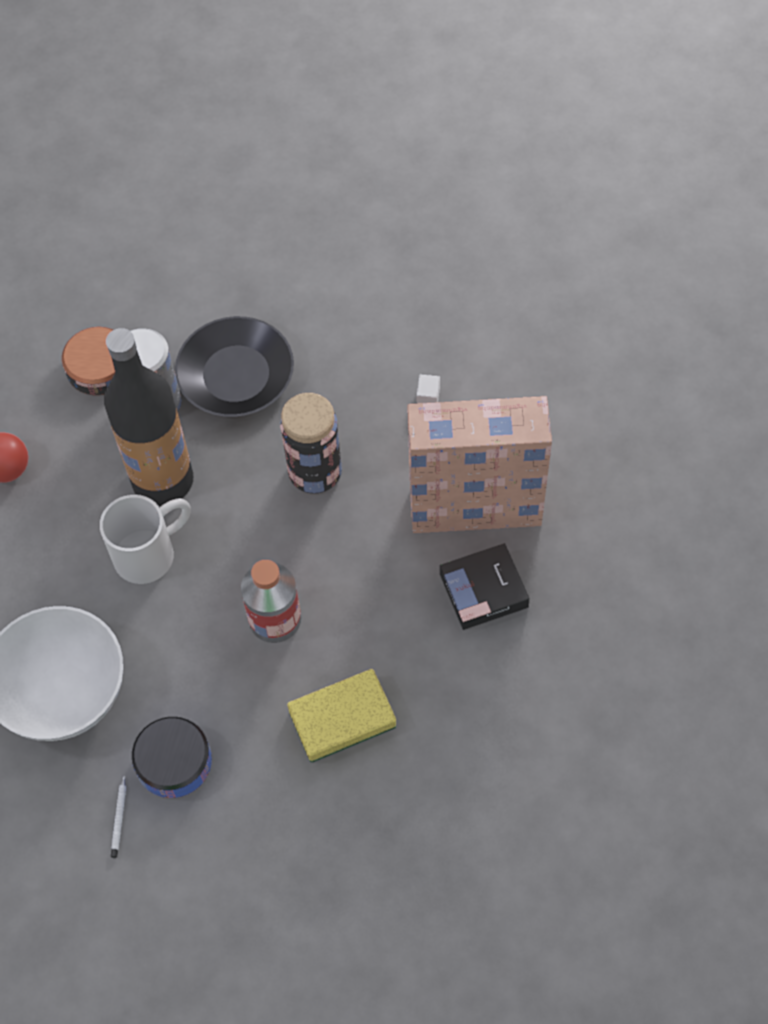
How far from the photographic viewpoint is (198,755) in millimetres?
1782

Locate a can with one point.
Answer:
[171,757]

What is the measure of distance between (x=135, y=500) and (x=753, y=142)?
3.200 feet

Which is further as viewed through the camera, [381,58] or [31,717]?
[381,58]

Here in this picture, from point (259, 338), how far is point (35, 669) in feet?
1.658

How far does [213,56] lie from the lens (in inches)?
90.58

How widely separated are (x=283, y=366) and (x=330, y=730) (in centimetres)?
48.8

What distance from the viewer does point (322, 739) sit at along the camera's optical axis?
70.73 inches

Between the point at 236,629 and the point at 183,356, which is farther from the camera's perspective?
the point at 183,356

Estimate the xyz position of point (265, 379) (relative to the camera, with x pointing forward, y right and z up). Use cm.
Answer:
(204.3, -14.8, 16.6)

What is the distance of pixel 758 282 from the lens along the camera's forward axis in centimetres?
209.5

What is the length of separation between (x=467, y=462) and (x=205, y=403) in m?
0.389

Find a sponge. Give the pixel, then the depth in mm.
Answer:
(341, 715), 1809 mm

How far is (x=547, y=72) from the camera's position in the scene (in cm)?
227.0

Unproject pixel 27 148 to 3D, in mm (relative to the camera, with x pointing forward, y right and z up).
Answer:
(2232, -487, 496)

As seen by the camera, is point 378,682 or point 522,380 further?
point 522,380

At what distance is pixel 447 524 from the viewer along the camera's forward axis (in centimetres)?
192.4

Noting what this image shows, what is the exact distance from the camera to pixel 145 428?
1808 mm

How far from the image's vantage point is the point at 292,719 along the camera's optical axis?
5.983 feet
